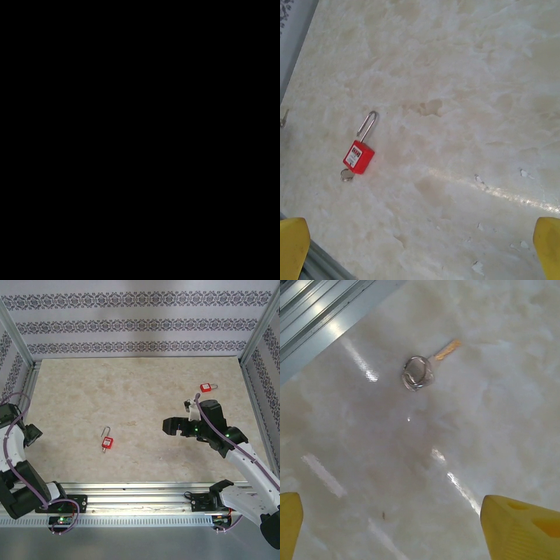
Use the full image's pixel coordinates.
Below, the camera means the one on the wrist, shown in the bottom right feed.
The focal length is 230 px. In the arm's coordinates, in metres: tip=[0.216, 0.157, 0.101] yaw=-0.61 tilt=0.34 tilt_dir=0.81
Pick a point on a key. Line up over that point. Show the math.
Key: at (424, 368)
Where the gripper would land: (385, 450)
Error right in the picture ≈ 0.030 m
Error up in the picture ≈ 0.066 m
Picture right, in the arm's axes = (cos(yaw), sin(yaw)) = (cos(-0.61), sin(-0.61)) = (0.820, -0.573)
Picture up, in the arm's axes = (-sin(yaw), cos(yaw)) = (0.573, 0.820)
Move = error right × picture right + error up × picture up = 0.030 × (0.820, -0.573) + 0.066 × (0.573, 0.820) = (0.062, 0.037) m
Goal = tip + move = (0.216, 0.157) + (0.062, 0.037) = (0.278, 0.194) m
Length of the move = √(0.062² + 0.037²) = 0.072 m
Lined up already (within 0.02 m)? 0.072 ≥ 0.02, so no
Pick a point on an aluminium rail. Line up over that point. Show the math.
Aluminium rail: at (294, 332)
Where the gripper would land: (385, 450)
Error right in the picture ≈ -0.075 m
Error up in the picture ≈ 0.097 m
Picture right, in the arm's axes = (cos(yaw), sin(yaw)) = (cos(-0.61), sin(-0.61)) = (0.820, -0.573)
Picture up, in the arm's axes = (-sin(yaw), cos(yaw)) = (0.573, 0.820)
Move = error right × picture right + error up × picture up = -0.075 × (0.820, -0.573) + 0.097 × (0.573, 0.820) = (-0.006, 0.123) m
Goal = tip + move = (0.216, 0.157) + (-0.006, 0.123) = (0.210, 0.280) m
Length of the move = √((-0.006)² + 0.123²) = 0.123 m
Lined up already (within 0.02 m)? 0.123 ≥ 0.02, so no
